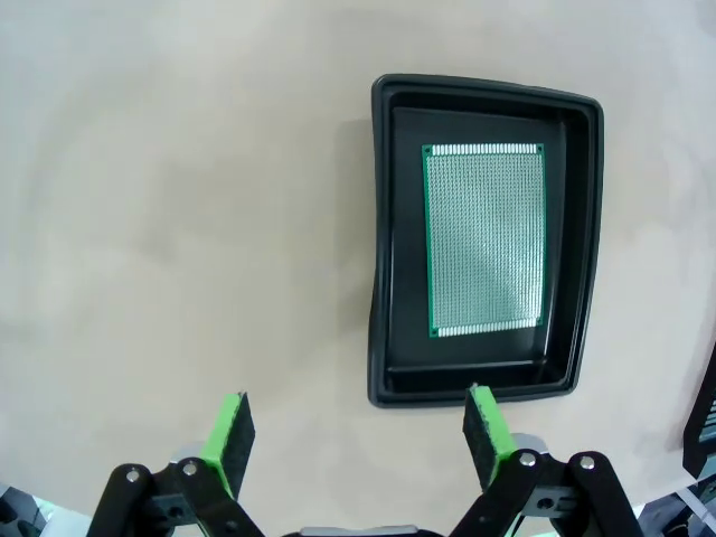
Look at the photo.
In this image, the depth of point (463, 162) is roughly 23.2 centimetres.
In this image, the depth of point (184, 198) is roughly 22.2 centimetres.
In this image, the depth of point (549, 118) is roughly 21.9 centimetres.
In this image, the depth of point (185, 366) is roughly 24.4 centimetres.
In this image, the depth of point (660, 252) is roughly 26.6 centimetres.
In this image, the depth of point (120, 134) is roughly 20.8 centimetres.
